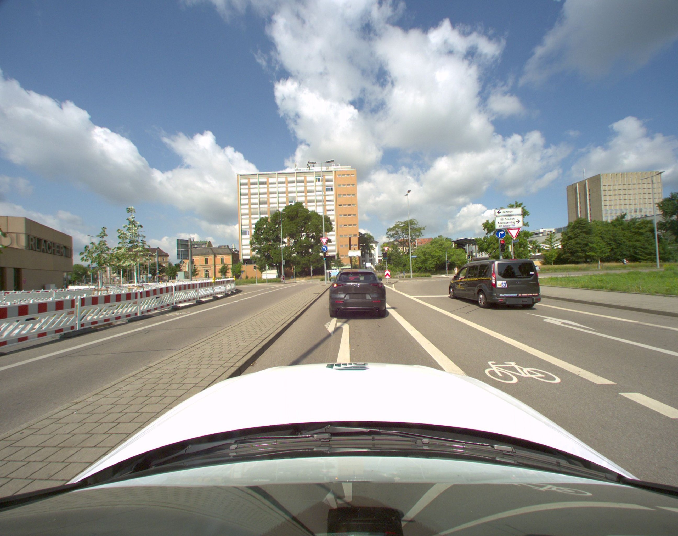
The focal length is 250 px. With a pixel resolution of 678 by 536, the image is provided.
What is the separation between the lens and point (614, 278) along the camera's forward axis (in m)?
15.1

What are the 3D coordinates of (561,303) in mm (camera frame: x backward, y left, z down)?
(-10036, -8628, 1446)

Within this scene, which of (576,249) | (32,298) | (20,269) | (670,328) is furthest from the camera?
(576,249)

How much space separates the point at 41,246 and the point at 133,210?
69.2ft

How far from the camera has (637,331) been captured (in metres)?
5.68

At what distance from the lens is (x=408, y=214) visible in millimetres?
36644

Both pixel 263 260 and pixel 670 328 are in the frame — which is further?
pixel 263 260

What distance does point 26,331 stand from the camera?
25.1 ft

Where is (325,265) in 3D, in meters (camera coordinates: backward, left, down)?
(-70.93, 5.22, -0.19)

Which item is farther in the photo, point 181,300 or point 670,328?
point 181,300

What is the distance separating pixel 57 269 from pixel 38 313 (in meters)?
34.4

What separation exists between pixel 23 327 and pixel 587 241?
7872 cm

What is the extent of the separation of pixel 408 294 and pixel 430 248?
41.6 metres

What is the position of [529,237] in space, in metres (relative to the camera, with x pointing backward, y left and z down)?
(-54.06, -39.49, -6.03)

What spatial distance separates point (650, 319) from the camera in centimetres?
691

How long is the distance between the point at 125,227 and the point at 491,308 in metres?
19.9

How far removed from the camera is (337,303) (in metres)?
7.35

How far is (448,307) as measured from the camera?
9476mm

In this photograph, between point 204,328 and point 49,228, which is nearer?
point 204,328

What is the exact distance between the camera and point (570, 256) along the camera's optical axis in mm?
57711

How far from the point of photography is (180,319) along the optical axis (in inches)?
344

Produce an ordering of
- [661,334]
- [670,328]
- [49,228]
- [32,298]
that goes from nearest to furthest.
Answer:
[661,334] → [670,328] → [32,298] → [49,228]

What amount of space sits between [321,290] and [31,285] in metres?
29.0
